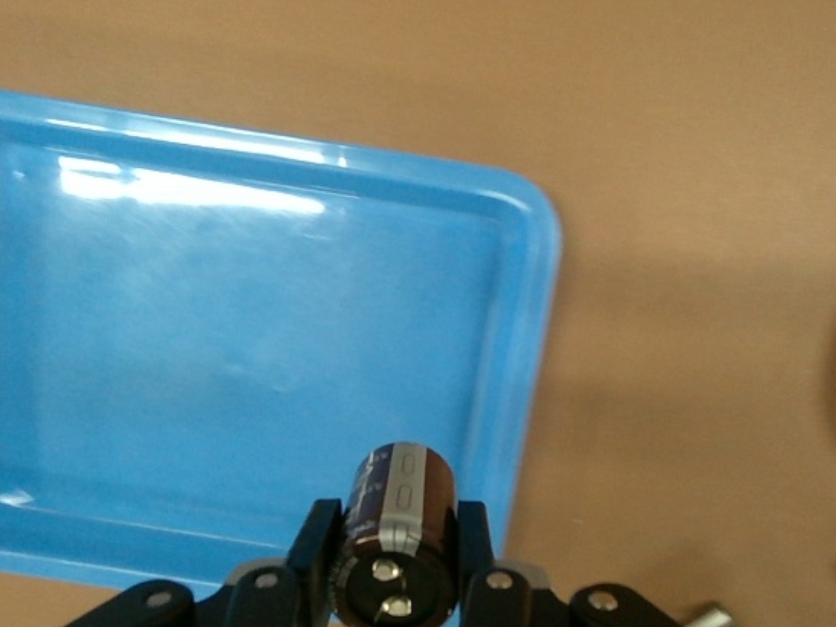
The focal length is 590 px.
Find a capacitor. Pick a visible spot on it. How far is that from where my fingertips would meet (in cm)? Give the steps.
Where the fingertips would meet: at (397, 556), depth ~ 16.4 cm
Capacitor: at (393, 574), depth ~ 12.9 cm
Forward = object depth - fingertip depth = 12.9 - 16.4 = -3.5 cm
Right of the fingertips ~ 0.1 cm
Down from the fingertips ~ -1.0 cm
Total distance = sqrt(forward**2 + right**2 + down**2) = sqrt((-3.5)**2 + 0.1**2 + (-1.0)**2) = 3.6 cm
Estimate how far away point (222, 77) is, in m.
0.319
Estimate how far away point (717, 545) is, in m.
0.368
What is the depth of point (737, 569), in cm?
37.1
